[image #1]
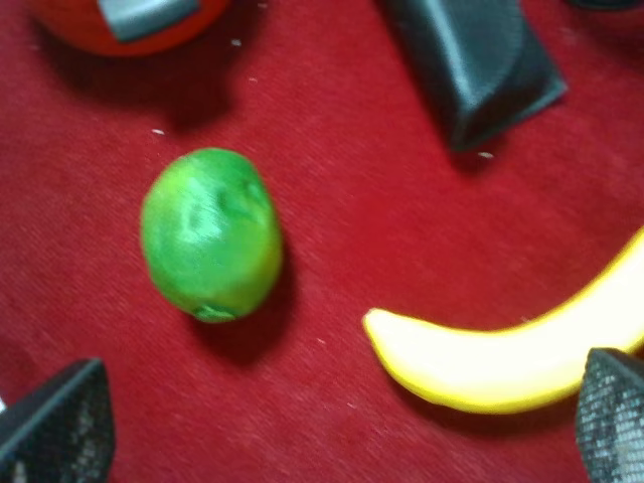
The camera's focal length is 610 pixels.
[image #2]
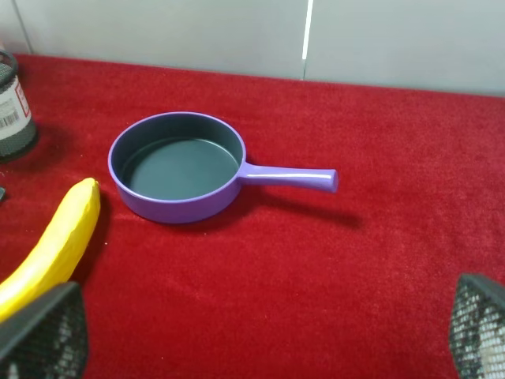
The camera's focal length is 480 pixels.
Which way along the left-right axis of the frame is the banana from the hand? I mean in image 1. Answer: right
